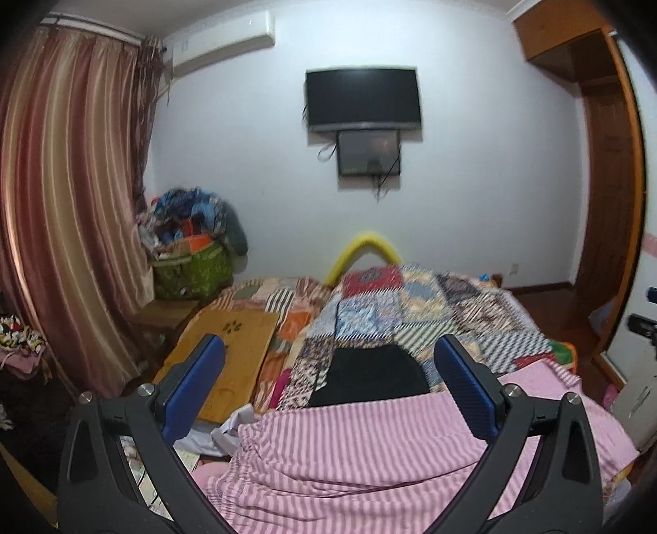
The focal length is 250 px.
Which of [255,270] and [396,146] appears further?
[255,270]

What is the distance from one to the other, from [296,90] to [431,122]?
2.997ft

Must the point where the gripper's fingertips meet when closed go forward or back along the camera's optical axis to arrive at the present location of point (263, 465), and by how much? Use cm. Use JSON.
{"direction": "forward", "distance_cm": 15.6}

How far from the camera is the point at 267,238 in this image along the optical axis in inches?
68.80

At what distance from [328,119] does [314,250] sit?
0.889m

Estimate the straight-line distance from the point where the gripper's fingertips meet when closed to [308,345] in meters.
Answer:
0.646

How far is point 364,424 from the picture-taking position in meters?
0.373

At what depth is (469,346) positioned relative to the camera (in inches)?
21.65

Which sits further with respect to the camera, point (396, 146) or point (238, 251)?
point (238, 251)

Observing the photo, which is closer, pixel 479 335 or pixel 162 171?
pixel 479 335

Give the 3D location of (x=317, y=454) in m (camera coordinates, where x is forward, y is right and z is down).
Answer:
(0.313, -0.019, 0.292)

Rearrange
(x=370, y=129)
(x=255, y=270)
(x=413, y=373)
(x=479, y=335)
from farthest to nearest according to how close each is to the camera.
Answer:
(x=255, y=270), (x=370, y=129), (x=479, y=335), (x=413, y=373)

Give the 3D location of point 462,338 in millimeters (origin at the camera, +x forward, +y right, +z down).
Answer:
(597, 360, 195)

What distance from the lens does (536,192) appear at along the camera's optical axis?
1.429m

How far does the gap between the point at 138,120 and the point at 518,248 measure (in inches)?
122.54

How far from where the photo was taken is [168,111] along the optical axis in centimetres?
143.7

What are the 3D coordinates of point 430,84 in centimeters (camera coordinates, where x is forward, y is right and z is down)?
(126.8, 67.1, -120.5)

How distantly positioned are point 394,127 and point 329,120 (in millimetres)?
403

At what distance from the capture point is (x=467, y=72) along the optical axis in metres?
1.185

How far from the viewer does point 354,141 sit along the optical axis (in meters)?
1.408

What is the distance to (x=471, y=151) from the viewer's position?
1406 millimetres

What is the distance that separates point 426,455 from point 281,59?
2.034 metres

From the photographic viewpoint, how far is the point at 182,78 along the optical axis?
1.336m

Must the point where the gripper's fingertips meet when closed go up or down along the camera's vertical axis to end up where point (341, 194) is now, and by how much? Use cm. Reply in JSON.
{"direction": "up", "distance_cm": 50.3}

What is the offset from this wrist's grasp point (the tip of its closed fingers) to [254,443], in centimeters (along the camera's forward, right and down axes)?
(20.4, -12.5, 26.2)

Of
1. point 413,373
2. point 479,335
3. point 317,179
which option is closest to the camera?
point 413,373

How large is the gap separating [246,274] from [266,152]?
907 mm
